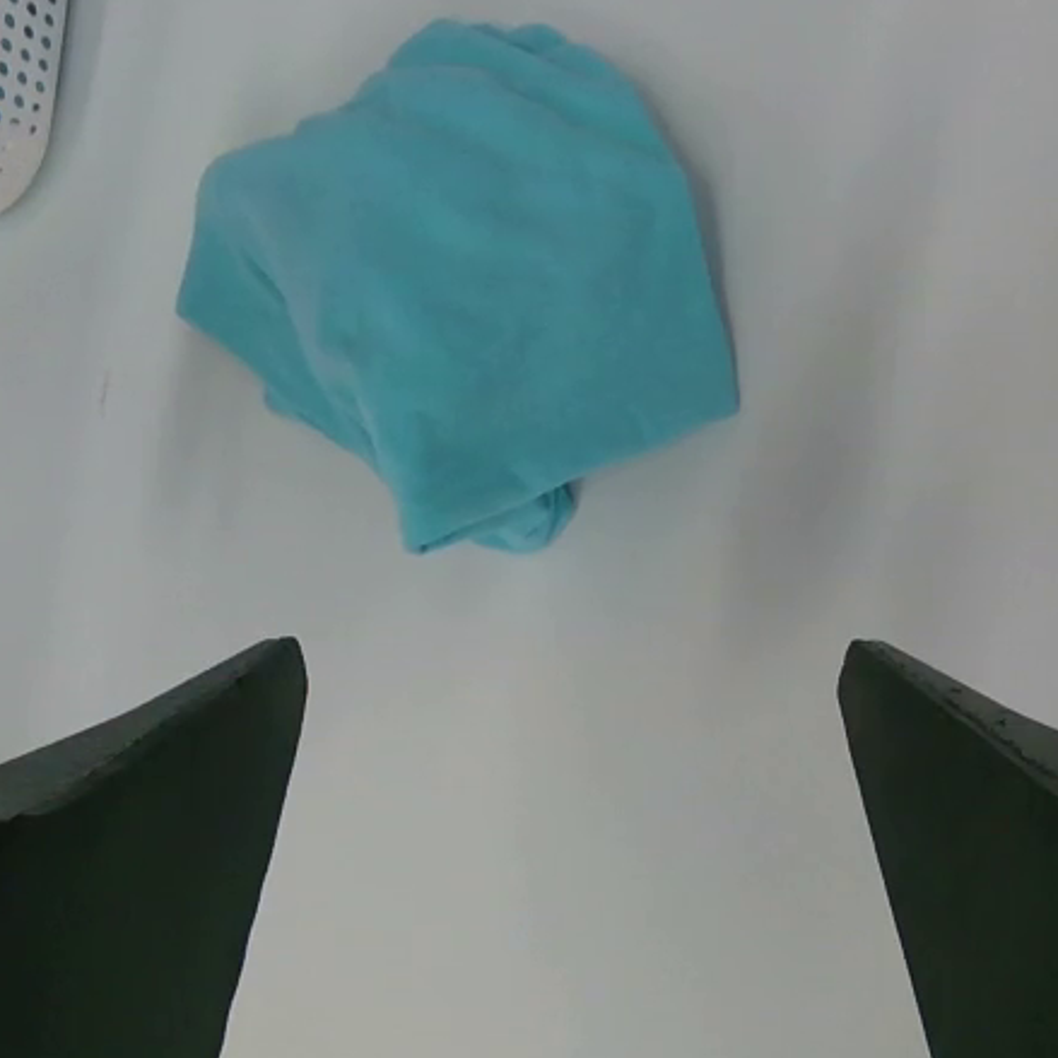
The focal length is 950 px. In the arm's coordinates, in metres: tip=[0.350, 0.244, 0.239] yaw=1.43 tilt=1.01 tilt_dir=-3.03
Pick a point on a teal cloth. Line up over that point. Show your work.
Teal cloth: at (456, 273)
Spot straight below the gripper: (789, 636)
Error right in the image ≈ -0.100 m
Error up in the image ≈ 0.127 m
Image right, in the arm's axes = (cos(yaw), sin(yaw)) = (cos(1.43), sin(1.43)) = (0.140, 0.990)
Image up, in the arm's axes = (-sin(yaw), cos(yaw)) = (-0.990, 0.140)
Move = error right × image right + error up × image up = -0.100 × (0.140, 0.990) + 0.127 × (-0.990, 0.140) = (-0.140, -0.081) m
Target = tip + move = (0.350, 0.244) + (-0.140, -0.081) = (0.210, 0.163) m
Distance to move = √((-0.140)² + (-0.081)²) = 0.162 m
Already lined up (within 0.02 m)? 0.162 ≥ 0.02, so no
